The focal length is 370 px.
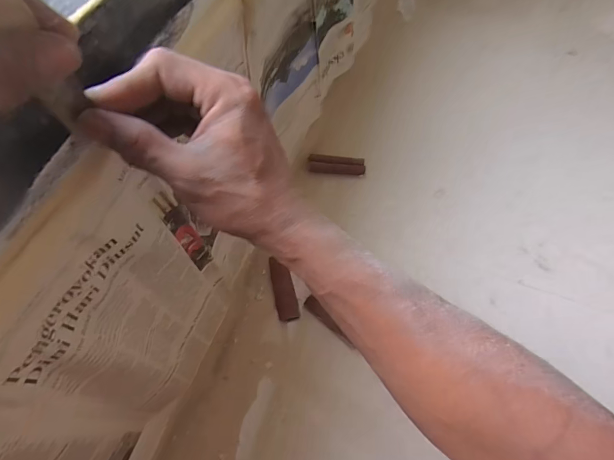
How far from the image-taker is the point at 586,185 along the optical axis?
0.672 metres

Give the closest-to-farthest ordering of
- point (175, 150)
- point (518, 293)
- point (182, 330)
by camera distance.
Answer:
point (175, 150) → point (182, 330) → point (518, 293)

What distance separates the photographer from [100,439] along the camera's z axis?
0.320m

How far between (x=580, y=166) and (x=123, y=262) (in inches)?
31.58

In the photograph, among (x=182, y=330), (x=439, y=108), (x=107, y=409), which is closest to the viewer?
(x=107, y=409)

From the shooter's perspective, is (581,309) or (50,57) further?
(581,309)

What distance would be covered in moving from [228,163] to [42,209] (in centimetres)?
10.1

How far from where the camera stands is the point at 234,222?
201 mm

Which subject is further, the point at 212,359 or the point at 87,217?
the point at 212,359

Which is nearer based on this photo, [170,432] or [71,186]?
[71,186]

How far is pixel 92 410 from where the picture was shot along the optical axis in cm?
29.1

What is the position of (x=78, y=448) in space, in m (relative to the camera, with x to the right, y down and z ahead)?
(-0.180, 0.173, 0.291)

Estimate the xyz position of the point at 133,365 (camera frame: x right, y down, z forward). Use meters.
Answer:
(-0.144, 0.112, 0.308)

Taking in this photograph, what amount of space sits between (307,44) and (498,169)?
0.422m

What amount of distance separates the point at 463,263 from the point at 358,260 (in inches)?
17.58

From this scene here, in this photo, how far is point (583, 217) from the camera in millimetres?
626

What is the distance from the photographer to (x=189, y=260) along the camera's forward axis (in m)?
0.361

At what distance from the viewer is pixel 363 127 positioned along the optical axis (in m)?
0.746

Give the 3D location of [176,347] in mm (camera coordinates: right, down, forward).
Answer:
(-134, 121, 380)

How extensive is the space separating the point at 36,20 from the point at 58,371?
0.208 meters

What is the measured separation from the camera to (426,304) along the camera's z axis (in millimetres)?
210

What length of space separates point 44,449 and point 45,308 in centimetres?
11.1

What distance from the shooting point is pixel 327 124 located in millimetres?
754
